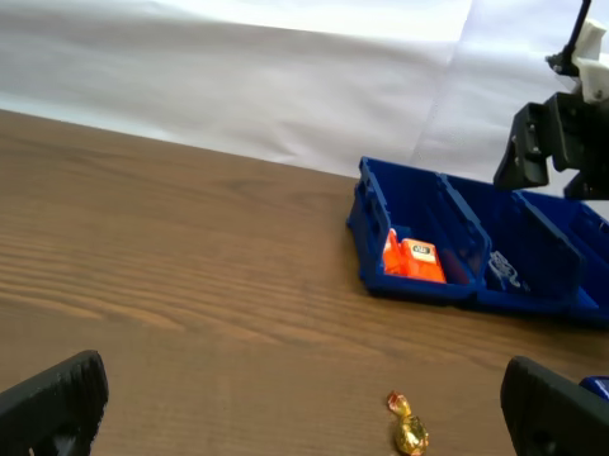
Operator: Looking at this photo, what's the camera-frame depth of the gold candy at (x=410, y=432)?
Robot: approximately 26.8 cm
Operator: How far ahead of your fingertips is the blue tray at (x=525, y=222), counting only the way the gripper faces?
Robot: approximately 35.9 cm
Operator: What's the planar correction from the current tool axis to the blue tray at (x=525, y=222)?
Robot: right by 23.5 cm, down by 12.4 cm
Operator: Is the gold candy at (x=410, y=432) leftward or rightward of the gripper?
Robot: right
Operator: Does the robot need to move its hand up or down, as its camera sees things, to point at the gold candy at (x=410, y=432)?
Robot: down
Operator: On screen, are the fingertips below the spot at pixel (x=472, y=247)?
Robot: yes
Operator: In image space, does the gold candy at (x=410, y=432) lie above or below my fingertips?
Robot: below
